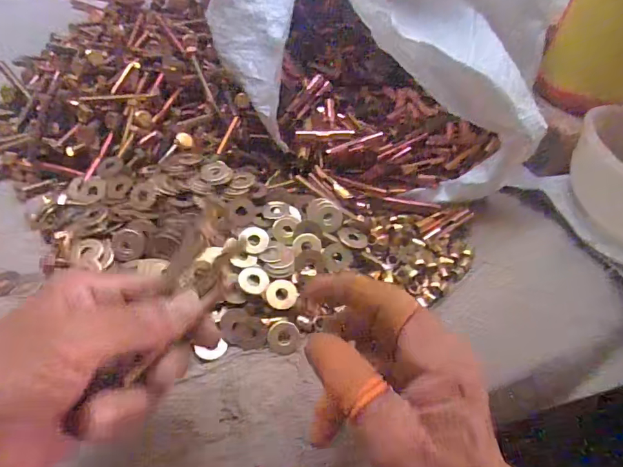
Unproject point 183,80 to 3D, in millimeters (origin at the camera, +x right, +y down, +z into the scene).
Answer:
(-114, -136, 402)

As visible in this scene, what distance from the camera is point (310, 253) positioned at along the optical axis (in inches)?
12.65

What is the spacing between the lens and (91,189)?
0.349 metres

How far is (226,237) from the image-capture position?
1.050 ft

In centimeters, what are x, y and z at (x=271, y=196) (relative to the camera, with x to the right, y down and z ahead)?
(-3.1, -2.9, 34.7)

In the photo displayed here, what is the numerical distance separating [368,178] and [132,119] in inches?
7.88

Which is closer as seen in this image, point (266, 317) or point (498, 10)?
point (266, 317)

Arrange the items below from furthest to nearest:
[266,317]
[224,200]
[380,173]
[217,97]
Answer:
[217,97], [380,173], [224,200], [266,317]

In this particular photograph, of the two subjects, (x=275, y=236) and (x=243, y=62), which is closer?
(x=275, y=236)

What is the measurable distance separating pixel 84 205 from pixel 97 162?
0.044 metres

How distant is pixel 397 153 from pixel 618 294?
0.625 feet

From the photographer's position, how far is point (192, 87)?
40.4 cm

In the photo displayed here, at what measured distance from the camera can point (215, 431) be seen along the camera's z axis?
269 millimetres

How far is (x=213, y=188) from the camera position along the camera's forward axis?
331 mm

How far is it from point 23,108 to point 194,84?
14.3 centimetres

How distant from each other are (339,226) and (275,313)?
0.262 ft

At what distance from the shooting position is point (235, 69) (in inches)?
14.65

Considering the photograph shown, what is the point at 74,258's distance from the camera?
0.296 metres

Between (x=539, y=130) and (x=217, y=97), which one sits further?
(x=217, y=97)

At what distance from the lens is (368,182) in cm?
36.5

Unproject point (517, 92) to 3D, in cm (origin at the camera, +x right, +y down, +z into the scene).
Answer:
(14.9, -10.2, 31.6)

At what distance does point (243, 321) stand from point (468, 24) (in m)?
0.298

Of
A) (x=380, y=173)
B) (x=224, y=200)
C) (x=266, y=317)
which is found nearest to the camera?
(x=266, y=317)
